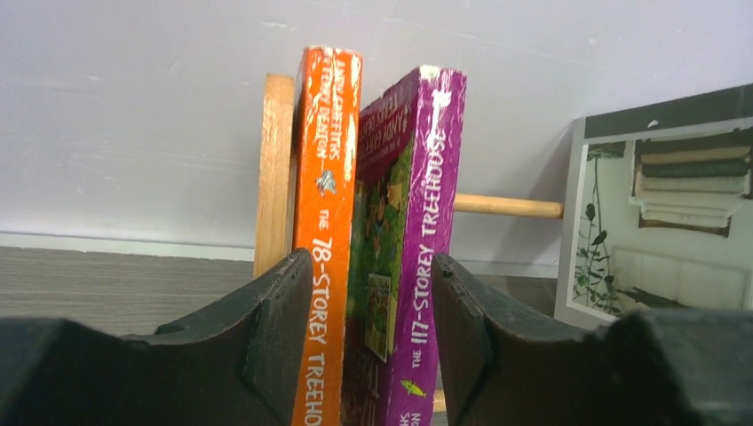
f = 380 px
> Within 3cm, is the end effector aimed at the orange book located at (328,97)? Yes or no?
No
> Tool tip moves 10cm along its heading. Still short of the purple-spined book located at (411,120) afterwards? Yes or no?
No
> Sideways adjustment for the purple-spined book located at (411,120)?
1.7cm to the right
